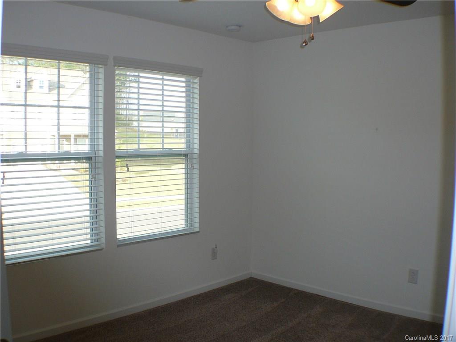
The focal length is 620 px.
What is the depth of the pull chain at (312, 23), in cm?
308.0
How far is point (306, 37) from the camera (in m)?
3.067
